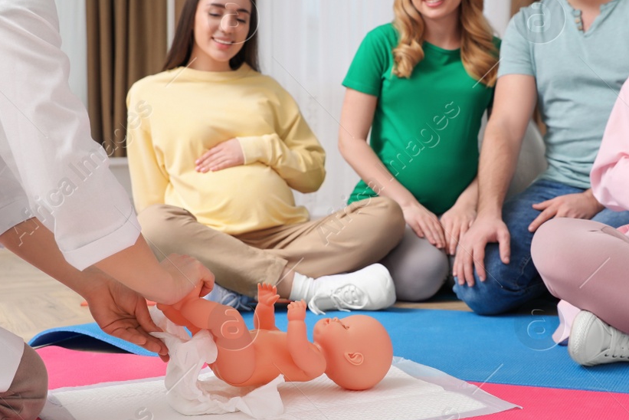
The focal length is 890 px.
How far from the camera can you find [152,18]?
4430 millimetres

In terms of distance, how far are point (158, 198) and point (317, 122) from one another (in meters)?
1.96

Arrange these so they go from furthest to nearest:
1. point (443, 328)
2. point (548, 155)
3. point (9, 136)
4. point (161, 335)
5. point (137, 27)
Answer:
1. point (137, 27)
2. point (548, 155)
3. point (443, 328)
4. point (161, 335)
5. point (9, 136)

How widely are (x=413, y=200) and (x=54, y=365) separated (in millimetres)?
1141

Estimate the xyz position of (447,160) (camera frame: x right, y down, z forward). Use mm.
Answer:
(377, -140, 2485)

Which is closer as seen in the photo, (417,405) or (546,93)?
(417,405)

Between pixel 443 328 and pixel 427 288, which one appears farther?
pixel 427 288

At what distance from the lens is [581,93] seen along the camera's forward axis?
223cm

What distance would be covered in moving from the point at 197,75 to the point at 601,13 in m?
1.12

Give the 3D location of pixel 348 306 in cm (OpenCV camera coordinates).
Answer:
(9, 24, 225)

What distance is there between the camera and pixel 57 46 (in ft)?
3.28

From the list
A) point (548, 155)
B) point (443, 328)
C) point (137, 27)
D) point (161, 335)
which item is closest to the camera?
point (161, 335)

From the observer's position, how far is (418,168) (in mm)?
2507

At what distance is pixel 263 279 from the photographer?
7.34 feet

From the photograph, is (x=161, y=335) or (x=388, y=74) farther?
(x=388, y=74)

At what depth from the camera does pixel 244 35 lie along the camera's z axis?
100 inches

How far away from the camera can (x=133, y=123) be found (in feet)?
8.29

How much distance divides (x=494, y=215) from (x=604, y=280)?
0.65 metres

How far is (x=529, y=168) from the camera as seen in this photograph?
248 centimetres

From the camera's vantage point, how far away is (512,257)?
2055mm

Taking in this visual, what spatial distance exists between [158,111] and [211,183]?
0.86ft

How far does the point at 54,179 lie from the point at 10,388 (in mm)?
332

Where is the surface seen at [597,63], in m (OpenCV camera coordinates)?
(0.72, -0.37, 2.20)
